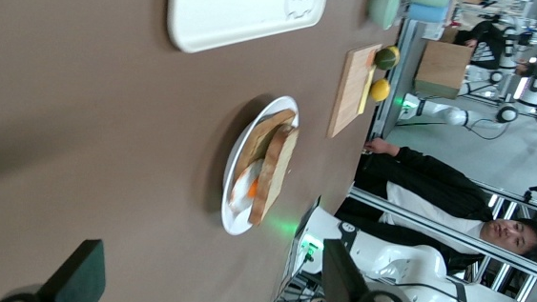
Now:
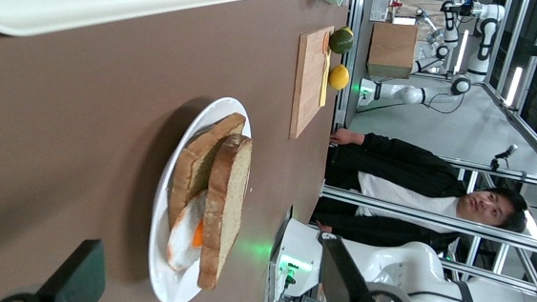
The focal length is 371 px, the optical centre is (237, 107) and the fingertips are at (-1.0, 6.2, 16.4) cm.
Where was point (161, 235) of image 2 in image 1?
[230, 183]
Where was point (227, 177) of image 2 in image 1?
[279, 151]
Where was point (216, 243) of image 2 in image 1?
[264, 195]
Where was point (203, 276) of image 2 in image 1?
[253, 216]
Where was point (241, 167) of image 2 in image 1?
[289, 147]
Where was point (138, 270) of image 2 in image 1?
[213, 205]
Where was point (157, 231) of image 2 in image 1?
[230, 179]
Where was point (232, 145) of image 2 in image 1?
[284, 130]
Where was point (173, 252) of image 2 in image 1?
[234, 196]
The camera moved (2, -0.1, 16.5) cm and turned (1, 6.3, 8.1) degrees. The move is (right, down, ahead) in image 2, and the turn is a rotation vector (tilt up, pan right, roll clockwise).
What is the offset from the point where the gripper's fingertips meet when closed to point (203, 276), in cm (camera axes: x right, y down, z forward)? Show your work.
Same point in image 1: (253, 216)
Lens distortion: small
Corrected for the turn = (253, 216) rotated by (-1, -6.3, -8.1) degrees = (228, 222)
Disparity in y = 222 - 276 = -54 px
Pixels from centre = 222 - 107 = 115 px
Depth = (focal length × move down - pixels from centre × move ahead) / disparity = (371 × (-0.1) - 115 × 16.5) / (-54) = (-37.1 - 1897.5) / (-54) = -1934.6 / (-54) = 35.8 cm
Right of the camera ≈ -3.3 cm
Down from the camera ≈ 16.6 cm
Offset = (right, down, depth) - fingertips = (-3.3, 16.6, 35.8) - (-1.0, 6.2, 16.4) = (-2.3, 10.4, 19.4) cm
Between the fingers? no
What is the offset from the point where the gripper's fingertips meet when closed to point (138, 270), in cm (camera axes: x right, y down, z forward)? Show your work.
Same point in image 1: (213, 205)
Lens distortion: small
Corrected for the turn = (213, 205) rotated by (-1, -6.3, -8.1) degrees = (186, 218)
Disparity in y = 218 - 270 = -52 px
Pixels from centre = 218 - 107 = 111 px
Depth = (focal length × move down - pixels from centre × move ahead) / disparity = (371 × (-0.1) - 111 × 16.5) / (-52) = (-37.1 - 1831.5) / (-52) = -1868.6 / (-52) = 35.9 cm
Right of the camera ≈ -9.7 cm
Down from the camera ≈ 16.0 cm
Offset = (right, down, depth) - fingertips = (-9.7, 16.0, 35.9) - (-1.0, 6.2, 16.4) = (-8.7, 9.8, 19.5) cm
Between the fingers? no
